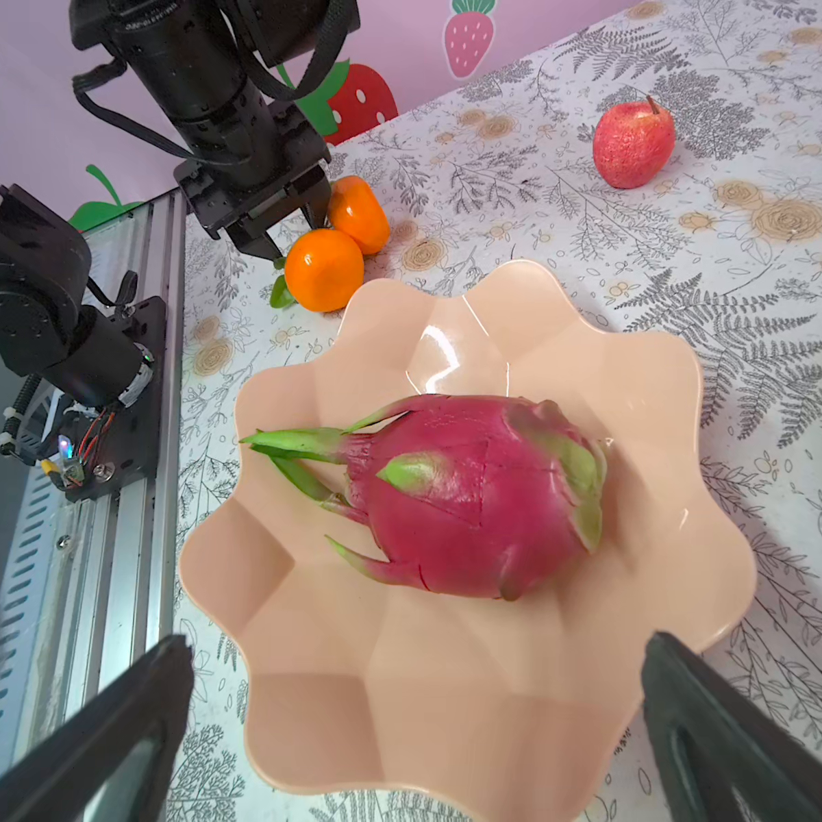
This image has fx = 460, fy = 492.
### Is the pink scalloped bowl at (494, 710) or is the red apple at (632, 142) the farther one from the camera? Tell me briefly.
That would be the red apple.

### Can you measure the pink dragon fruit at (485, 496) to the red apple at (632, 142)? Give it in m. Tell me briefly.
Estimated: 0.299 metres.

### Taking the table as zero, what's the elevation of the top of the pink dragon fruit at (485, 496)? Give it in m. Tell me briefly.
Its top is 0.091 metres up.

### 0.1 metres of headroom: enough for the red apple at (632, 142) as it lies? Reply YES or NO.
YES

